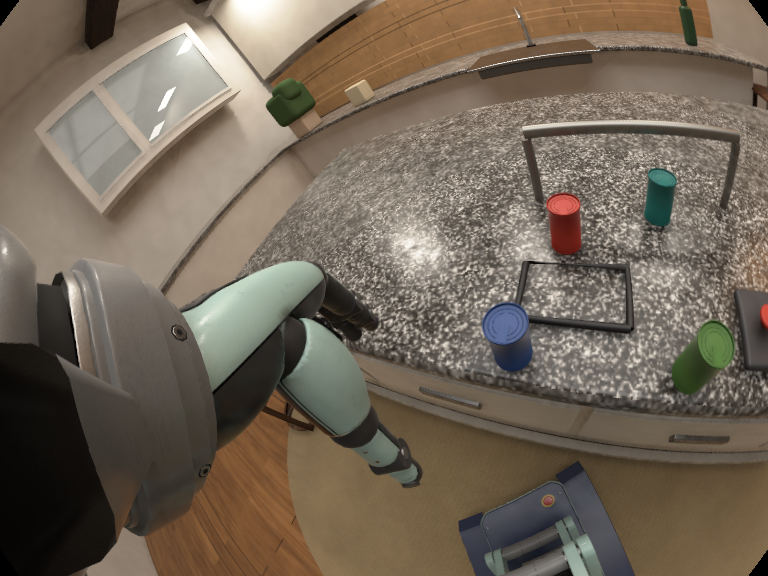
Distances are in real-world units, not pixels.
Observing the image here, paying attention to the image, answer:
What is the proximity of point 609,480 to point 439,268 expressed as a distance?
111.1cm

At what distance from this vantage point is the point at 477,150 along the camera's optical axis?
76.3 cm

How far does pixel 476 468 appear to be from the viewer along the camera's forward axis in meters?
0.989

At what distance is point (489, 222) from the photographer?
1.803ft

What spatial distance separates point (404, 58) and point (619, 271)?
3014 millimetres

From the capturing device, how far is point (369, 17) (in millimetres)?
1887

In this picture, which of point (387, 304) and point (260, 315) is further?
point (387, 304)

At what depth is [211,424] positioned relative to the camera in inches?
1.88

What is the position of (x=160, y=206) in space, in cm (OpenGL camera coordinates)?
(-249.5, 91.0, -233.5)

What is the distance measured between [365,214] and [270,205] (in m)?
2.674

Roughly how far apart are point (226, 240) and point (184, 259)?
1.735 feet

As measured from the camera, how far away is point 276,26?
2.124 metres

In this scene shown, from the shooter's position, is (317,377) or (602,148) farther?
(602,148)

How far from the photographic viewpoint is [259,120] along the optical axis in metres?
3.129

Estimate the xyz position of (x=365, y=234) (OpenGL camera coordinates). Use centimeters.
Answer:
(-5.1, 14.8, -76.3)

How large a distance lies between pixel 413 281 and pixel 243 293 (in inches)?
19.31

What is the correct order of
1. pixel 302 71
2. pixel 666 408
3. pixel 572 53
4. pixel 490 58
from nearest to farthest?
pixel 666 408, pixel 572 53, pixel 490 58, pixel 302 71

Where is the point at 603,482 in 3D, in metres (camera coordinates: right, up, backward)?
(0.858, -0.760, -0.662)

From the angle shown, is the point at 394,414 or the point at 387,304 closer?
the point at 387,304

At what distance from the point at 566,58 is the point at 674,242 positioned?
1647 mm

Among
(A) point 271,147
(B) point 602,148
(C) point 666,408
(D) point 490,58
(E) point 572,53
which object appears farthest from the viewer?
(A) point 271,147

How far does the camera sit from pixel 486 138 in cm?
78.7

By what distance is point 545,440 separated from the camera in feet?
2.853
